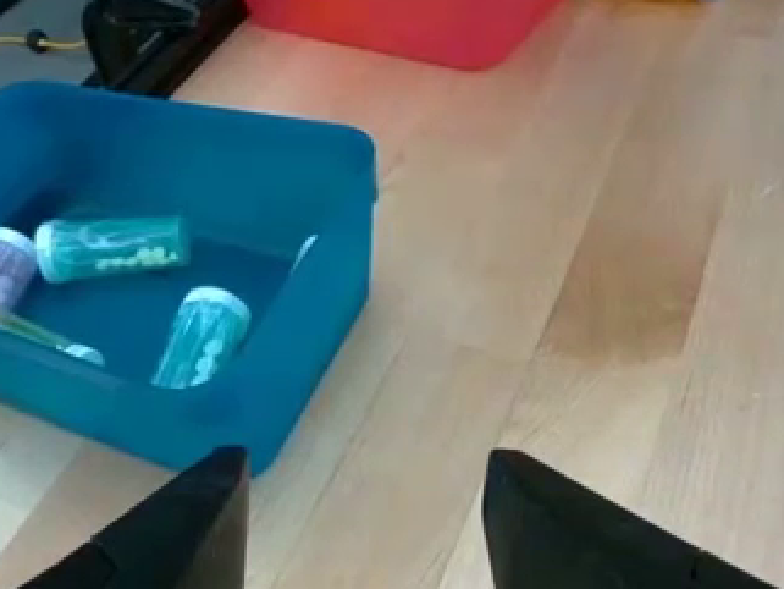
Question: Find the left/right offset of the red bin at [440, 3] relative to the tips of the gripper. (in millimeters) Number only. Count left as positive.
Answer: -61

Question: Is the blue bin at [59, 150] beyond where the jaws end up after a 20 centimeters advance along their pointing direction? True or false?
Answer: True

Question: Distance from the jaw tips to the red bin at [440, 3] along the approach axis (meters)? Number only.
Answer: 0.338

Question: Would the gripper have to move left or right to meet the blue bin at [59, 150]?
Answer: left

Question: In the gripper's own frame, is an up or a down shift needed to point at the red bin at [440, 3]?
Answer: up

